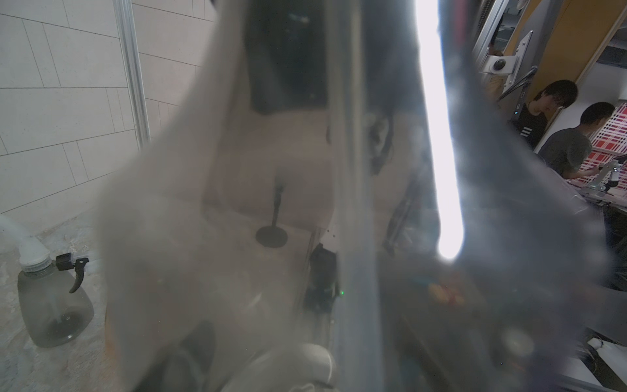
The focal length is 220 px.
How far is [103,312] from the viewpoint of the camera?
17.10 inches

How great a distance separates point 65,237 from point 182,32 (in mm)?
617

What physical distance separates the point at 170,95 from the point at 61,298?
606 mm

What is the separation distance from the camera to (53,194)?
1.960 ft

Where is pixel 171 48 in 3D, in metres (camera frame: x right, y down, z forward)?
(-0.409, -0.452, 0.674)

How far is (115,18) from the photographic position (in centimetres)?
63.1

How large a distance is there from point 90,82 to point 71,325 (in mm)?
595

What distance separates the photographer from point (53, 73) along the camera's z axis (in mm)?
535

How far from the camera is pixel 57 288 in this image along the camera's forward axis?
1.270 ft

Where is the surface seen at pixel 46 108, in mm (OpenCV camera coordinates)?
(-635, -225, 539)

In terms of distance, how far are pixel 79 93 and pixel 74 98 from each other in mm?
19

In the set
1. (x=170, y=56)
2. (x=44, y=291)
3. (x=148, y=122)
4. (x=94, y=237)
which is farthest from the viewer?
(x=148, y=122)

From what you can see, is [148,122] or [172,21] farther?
[148,122]

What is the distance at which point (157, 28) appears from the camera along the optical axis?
654mm

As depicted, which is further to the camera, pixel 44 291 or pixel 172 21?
pixel 172 21

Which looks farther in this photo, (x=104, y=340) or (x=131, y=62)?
(x=131, y=62)

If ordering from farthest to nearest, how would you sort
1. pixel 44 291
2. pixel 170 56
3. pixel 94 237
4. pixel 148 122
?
pixel 148 122
pixel 170 56
pixel 94 237
pixel 44 291

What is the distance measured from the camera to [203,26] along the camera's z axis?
2.091ft

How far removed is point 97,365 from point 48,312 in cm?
15.5

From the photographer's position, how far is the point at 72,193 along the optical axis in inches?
25.36

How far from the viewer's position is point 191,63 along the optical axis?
2.248ft

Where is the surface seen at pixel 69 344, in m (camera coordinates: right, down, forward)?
(-0.413, 0.229, 0.382)

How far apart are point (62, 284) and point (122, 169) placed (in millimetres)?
505
